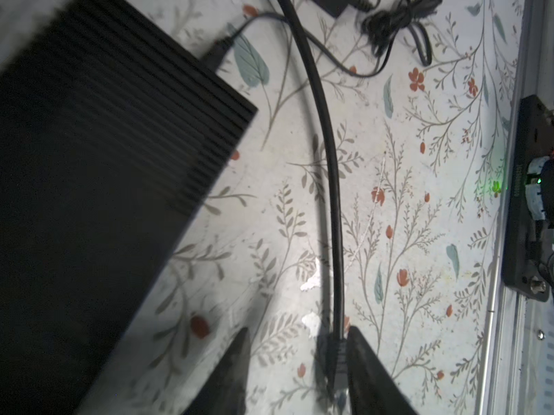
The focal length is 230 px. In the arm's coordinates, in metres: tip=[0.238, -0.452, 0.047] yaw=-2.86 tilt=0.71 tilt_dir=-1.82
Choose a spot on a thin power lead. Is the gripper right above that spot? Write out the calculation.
Thin power lead: at (217, 50)
Going straight down, the gripper lands at: (271, 318)
Error right in the image ≈ -0.034 m
Error up in the image ≈ 0.117 m
Image right, in the arm's axes = (cos(yaw), sin(yaw)) = (cos(-2.86), sin(-2.86)) = (-0.961, -0.278)
Image up, in the arm's axes = (-sin(yaw), cos(yaw)) = (0.278, -0.961)
Move = error right · image right + error up · image up = -0.034 · (-0.961, -0.278) + 0.117 · (0.278, -0.961) = (0.065, -0.103) m
New position = tip + move = (0.238, -0.452) + (0.065, -0.103) = (0.303, -0.555) m
Distance to move = √(0.065² + (-0.103)²) = 0.122 m
Lined up (within 0.02 m)? 0.122 ≥ 0.02, so no
